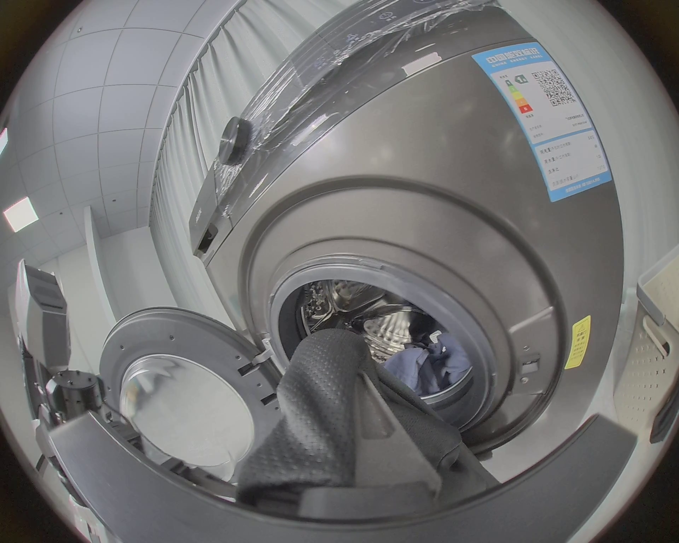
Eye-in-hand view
Report the depth value at the spot at (292, 326). Give it in metres. -> 0.316 m.
Along the camera's optical axis, how much farther is the spot at (267, 377) than the spot at (259, 212)? Give it in metres. -> 0.108 m.
Depth-wise, which is further back, the spot at (214, 359) or the spot at (486, 373)? -> The spot at (214, 359).
If you stretched a string from the spot at (259, 212) straight to the spot at (486, 373), how long would it be? Give it in metres. -> 0.288 m.
Depth reading at the spot at (429, 133)? Give it in metres. -> 0.094 m.
i need the depth for the spot at (266, 375)
Give it in metres. -> 0.305 m.
Using depth, how far is the spot at (429, 133) from the spot at (267, 377)? Give it in metres. -> 0.406 m.
